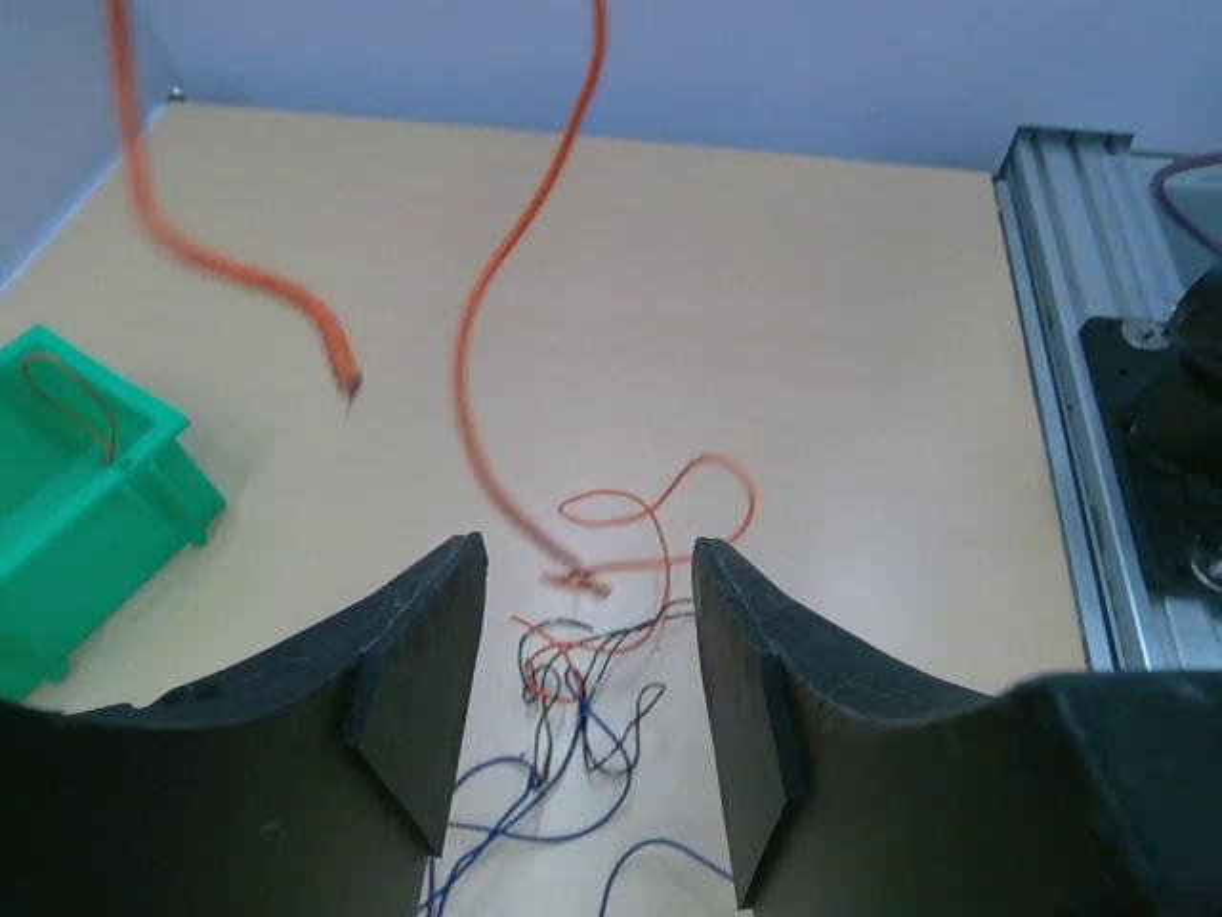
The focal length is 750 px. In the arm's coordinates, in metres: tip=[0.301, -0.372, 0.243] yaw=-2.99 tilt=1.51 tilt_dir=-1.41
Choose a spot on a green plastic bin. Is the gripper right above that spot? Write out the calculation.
Green plastic bin: at (90, 524)
Going straight down, the gripper lands at: (614, 803)
Gap right in the picture ≈ -0.243 m
Gap up in the picture ≈ 0.106 m
Picture right, in the arm's axes = (cos(yaw), sin(yaw)) = (cos(-2.99), sin(-2.99)) = (-0.989, -0.151)
Picture up, in the arm's axes = (-sin(yaw), cos(yaw)) = (0.151, -0.989)
Move = gap right × picture right + gap up × picture up = -0.243 × (-0.989, -0.151) + 0.106 × (0.151, -0.989) = (0.256, -0.068) m
Target = tip + move = (0.301, -0.372) + (0.256, -0.068) = (0.557, -0.440) m
Distance to move = √(0.256² + (-0.068)²) = 0.265 m
Lined up (within 0.02 m)? 0.265 ≥ 0.02, so no
